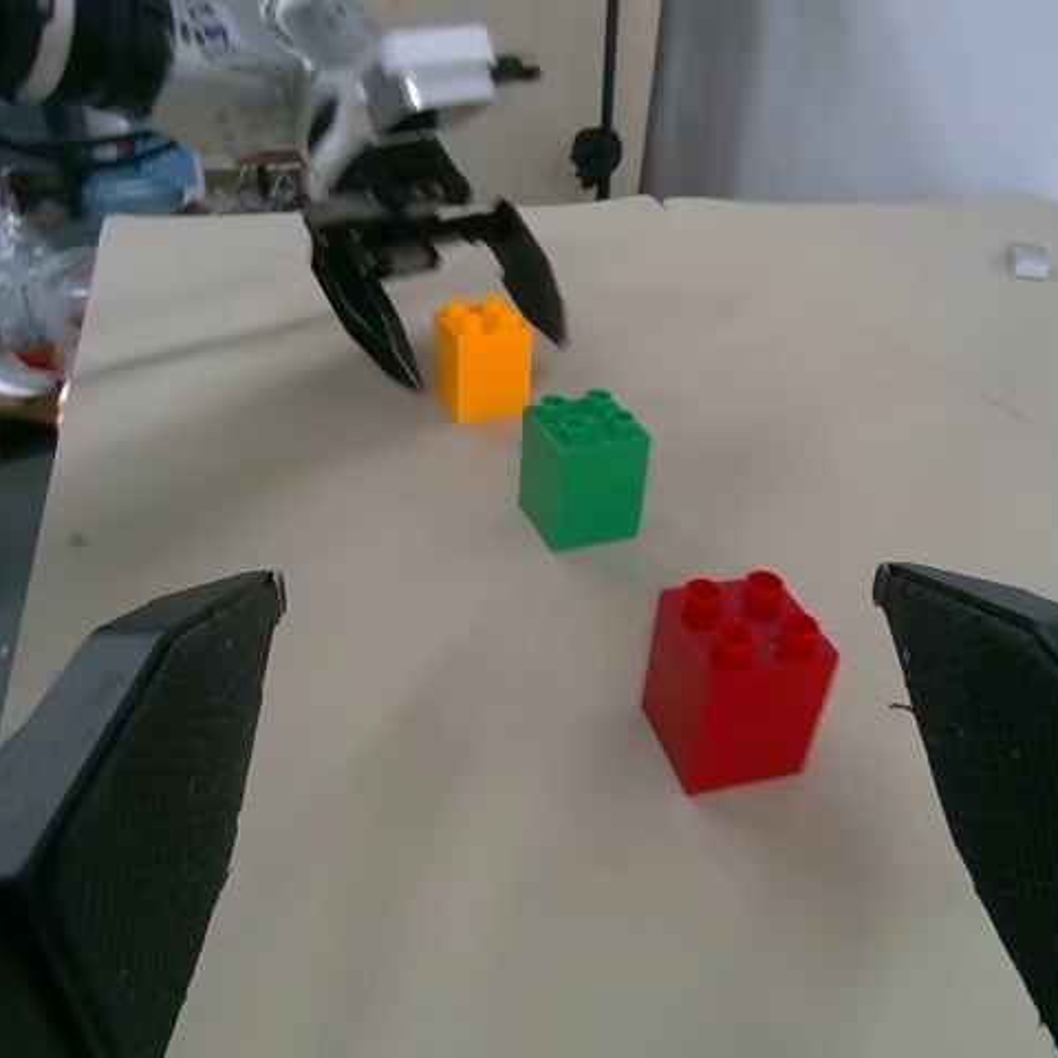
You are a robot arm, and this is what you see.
(1) the cubes located at (585, 470) how wide
Use inches. Don't guess: give "absent" if it isn't shown.
Solution: 1.6 inches
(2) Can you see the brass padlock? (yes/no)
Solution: No
